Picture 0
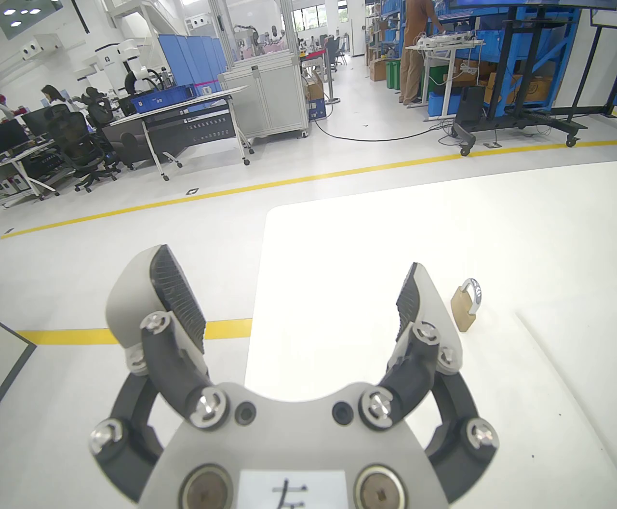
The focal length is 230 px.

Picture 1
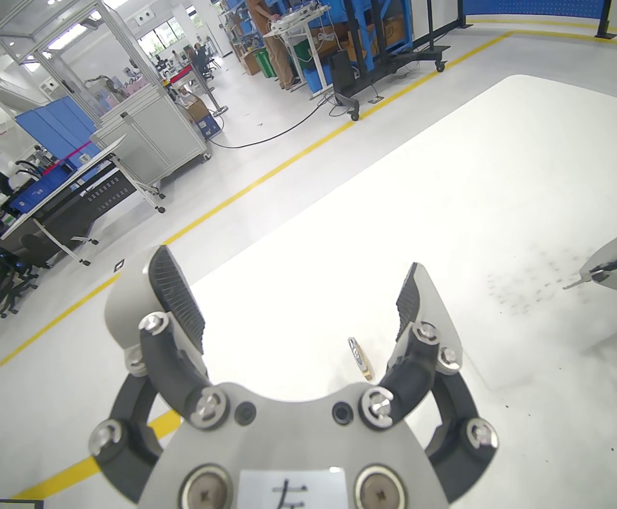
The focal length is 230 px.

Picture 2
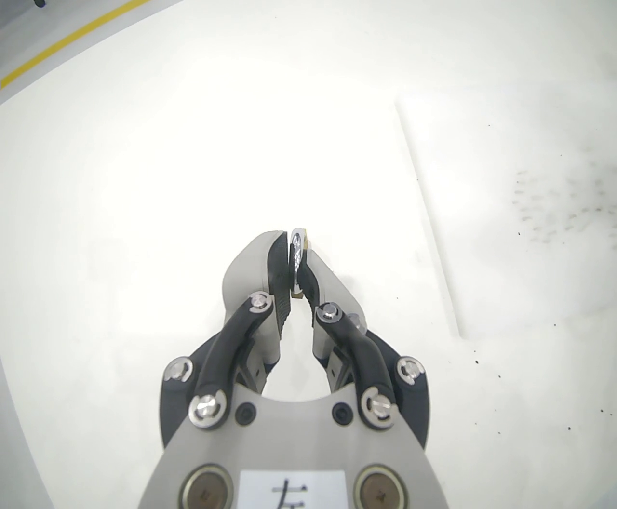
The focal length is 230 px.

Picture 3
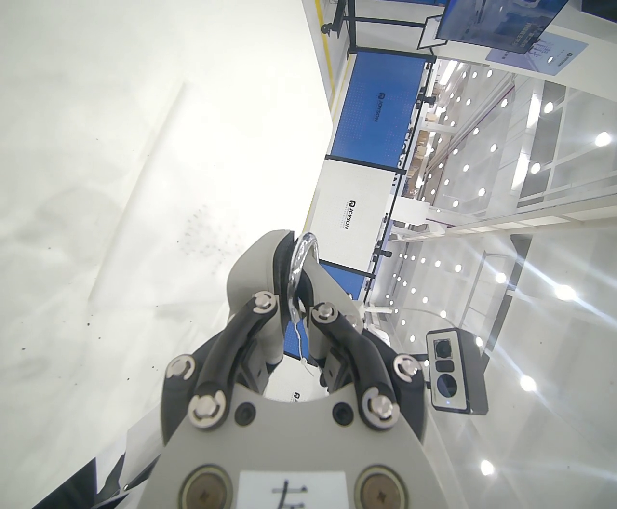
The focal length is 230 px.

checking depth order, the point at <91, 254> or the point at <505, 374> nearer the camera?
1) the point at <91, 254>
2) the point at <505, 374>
1
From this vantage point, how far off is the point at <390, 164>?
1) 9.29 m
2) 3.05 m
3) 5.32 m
2
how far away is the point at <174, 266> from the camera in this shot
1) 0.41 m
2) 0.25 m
2
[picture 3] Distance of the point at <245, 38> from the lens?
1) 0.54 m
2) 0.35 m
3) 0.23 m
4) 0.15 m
3
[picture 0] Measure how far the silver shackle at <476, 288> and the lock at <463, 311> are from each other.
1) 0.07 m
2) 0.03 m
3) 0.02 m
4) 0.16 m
2
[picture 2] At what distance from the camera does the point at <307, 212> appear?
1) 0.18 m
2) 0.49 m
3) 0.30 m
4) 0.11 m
1
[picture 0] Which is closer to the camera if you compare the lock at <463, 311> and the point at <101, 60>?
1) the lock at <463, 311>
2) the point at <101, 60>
1
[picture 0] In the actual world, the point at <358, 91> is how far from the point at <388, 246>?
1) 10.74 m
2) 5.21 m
2
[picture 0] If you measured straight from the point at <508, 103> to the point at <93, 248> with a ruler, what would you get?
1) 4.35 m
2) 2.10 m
1
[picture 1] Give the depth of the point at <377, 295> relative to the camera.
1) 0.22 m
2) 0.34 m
2
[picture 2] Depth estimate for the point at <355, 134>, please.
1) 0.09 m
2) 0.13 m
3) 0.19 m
3
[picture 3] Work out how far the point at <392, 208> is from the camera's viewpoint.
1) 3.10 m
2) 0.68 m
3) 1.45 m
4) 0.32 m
1
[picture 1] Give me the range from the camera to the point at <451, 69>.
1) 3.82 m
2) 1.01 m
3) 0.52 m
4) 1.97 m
4
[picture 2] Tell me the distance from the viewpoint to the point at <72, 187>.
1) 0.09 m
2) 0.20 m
2
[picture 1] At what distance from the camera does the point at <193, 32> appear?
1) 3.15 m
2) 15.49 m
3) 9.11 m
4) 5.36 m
4
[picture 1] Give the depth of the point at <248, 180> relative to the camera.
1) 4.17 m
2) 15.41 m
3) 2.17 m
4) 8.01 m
3
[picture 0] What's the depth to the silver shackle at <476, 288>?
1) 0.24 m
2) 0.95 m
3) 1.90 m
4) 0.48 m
1
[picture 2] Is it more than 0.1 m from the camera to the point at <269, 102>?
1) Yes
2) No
1
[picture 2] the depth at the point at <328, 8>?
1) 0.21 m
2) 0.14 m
1
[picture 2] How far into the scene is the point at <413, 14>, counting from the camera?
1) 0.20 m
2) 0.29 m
1
